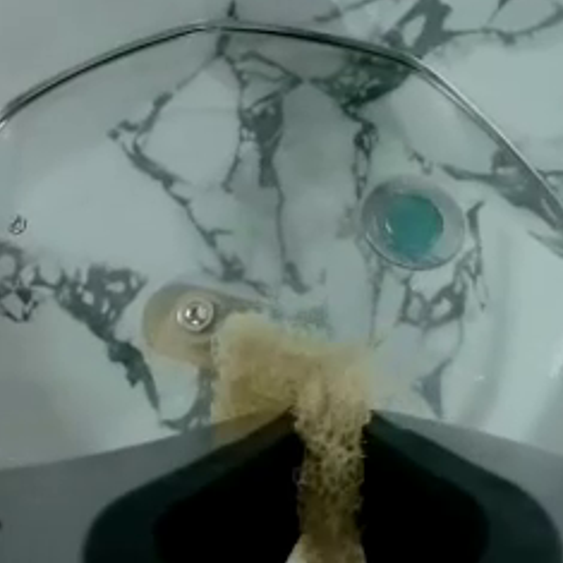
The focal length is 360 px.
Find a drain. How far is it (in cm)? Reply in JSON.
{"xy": [413, 226], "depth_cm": 19.8}
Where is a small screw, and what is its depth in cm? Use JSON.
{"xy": [195, 315], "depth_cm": 13.5}
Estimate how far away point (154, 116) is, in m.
0.231
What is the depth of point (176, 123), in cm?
22.8
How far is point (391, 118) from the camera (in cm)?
21.5
